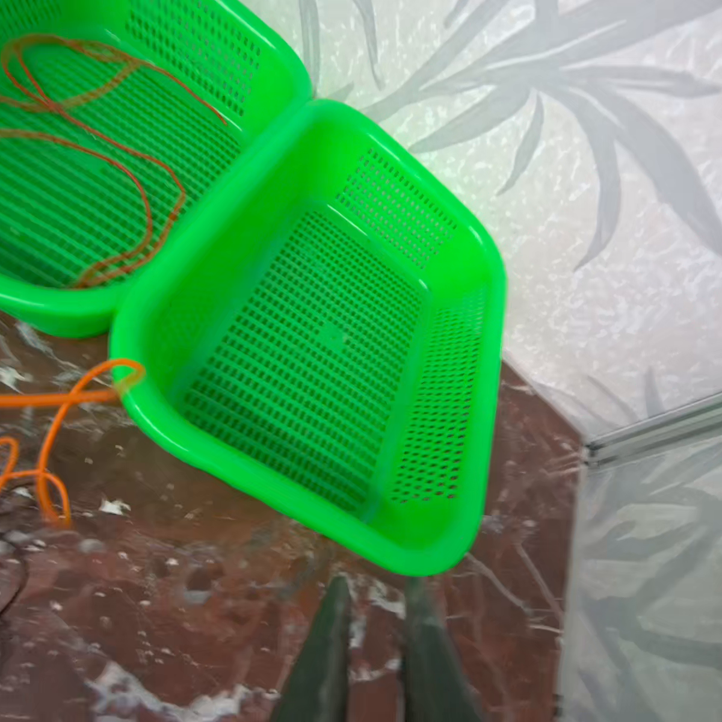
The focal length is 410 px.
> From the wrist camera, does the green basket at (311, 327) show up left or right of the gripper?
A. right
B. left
B. left
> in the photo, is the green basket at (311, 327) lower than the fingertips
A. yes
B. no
B. no
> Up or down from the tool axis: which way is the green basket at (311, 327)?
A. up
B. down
B. down
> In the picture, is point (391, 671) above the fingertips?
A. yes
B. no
B. no
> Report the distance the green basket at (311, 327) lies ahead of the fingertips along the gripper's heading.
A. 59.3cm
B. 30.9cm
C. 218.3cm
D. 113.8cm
B. 30.9cm
